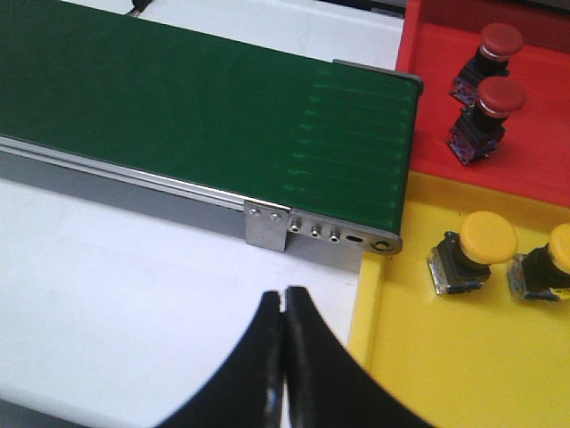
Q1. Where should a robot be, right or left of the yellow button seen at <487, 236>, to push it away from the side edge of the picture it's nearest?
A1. right

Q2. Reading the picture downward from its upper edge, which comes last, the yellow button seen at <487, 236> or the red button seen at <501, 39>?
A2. the yellow button

